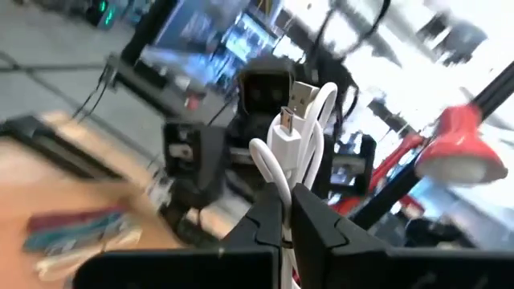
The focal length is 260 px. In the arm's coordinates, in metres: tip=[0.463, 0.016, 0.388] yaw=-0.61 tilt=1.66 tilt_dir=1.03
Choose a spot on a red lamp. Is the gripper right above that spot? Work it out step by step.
Red lamp: at (458, 160)
Going straight down, the gripper lands: below the image
Error right in the image ~ 0.279 m
Error up in the image ~ 0.285 m
Image right, in the arm's axes = (cos(yaw), sin(yaw)) = (cos(-0.61), sin(-0.61)) = (0.820, -0.573)
Image up, in the arm's axes = (-sin(yaw), cos(yaw)) = (0.573, 0.820)
Move = error right * image right + error up * image up = 0.279 * (0.820, -0.573) + 0.285 * (0.573, 0.820) = (0.392, 0.074) m
New position = tip + move = (0.463, 0.016) + (0.392, 0.074) = (0.855, 0.090) m
Length of the move = sqrt(0.392**2 + 0.074**2) = 0.399 m
Lined up (within 0.02 m)? 0.399 >= 0.02, so no
